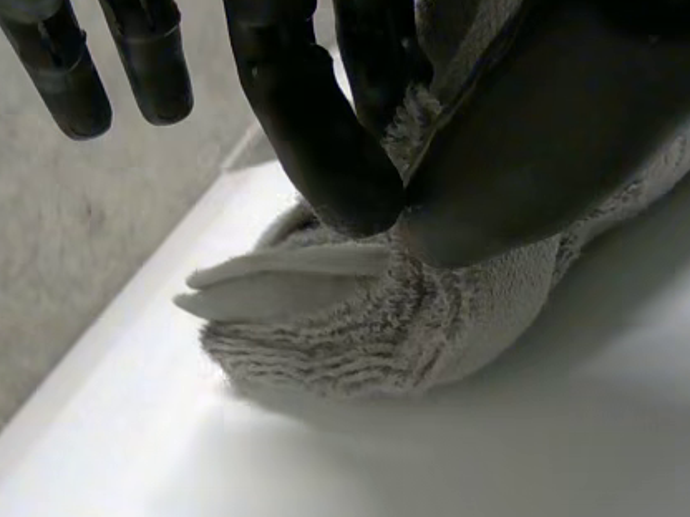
What is the distance between the camera and point x=179, y=214? Round it. Say it as you would aloud. Answer: seventy-five centimetres
What is the distance between the camera and point x=10, y=260? Round it. Say it as you would aloud. Answer: sixty-three centimetres
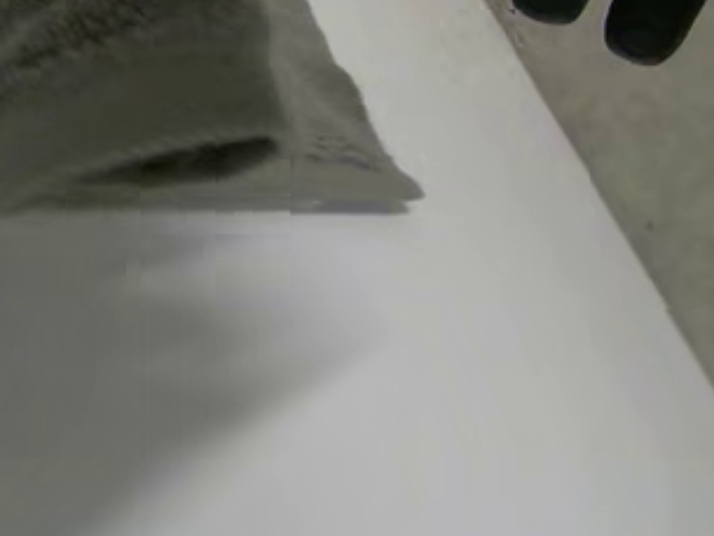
What is the distance between the camera and point x=577, y=340? Round it. Say it as you would aloud. Answer: forty-nine centimetres
What is the distance between the camera and point x=445, y=134? Round it. Say it as you would aloud. Answer: forty-nine centimetres
